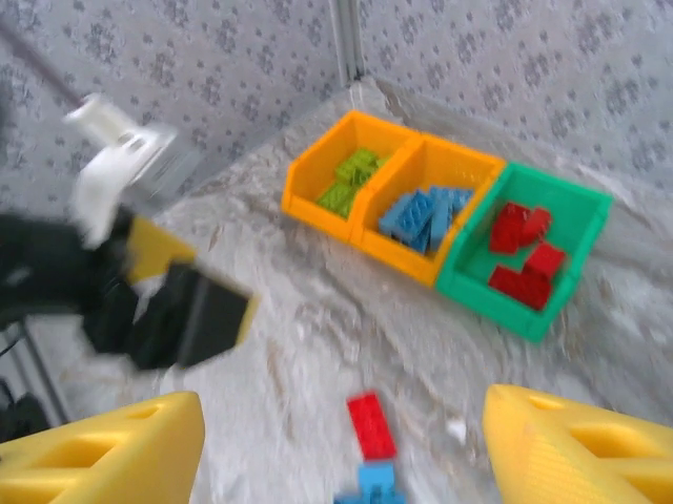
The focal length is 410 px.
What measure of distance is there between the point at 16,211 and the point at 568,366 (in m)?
0.72

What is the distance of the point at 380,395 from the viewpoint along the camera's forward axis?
43.1cm

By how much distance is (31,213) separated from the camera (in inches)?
22.88

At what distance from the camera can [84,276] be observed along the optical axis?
219 mm

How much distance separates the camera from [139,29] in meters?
0.55

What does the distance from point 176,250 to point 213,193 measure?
350mm

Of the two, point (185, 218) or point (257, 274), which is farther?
point (185, 218)

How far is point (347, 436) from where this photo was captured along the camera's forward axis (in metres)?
0.41

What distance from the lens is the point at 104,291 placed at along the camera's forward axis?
0.728 feet

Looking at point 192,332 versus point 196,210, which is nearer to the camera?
point 192,332

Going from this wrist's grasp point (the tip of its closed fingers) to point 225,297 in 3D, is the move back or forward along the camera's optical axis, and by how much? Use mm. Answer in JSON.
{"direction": "forward", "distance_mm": 139}

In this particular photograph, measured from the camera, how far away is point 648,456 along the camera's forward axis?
62 millimetres

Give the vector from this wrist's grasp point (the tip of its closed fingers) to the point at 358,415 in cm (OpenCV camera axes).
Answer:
(1.9, 12.5, 31.0)

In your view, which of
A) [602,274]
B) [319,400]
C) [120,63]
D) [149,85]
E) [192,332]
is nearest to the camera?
[192,332]

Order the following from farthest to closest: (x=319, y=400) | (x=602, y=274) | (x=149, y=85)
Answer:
(x=149, y=85)
(x=602, y=274)
(x=319, y=400)

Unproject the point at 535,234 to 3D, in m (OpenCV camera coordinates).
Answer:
(0.238, -0.021, 0.491)

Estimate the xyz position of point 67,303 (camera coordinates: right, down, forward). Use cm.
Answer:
(-14.5, 2.8, 21.8)

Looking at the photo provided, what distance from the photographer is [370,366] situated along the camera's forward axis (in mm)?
451

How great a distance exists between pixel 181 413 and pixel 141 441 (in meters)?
0.01

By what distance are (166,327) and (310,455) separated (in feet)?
0.83

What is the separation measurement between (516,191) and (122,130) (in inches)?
17.39

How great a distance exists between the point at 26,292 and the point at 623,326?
1.709 feet

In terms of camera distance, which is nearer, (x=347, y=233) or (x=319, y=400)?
(x=319, y=400)

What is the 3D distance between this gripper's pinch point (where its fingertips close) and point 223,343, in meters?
0.17

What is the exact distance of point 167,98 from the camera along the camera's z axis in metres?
0.63

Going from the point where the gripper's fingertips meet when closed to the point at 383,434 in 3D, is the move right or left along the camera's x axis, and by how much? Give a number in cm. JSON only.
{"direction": "right", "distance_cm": 4.2}

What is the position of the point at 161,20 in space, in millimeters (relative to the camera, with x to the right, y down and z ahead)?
(-246, -324, 567)
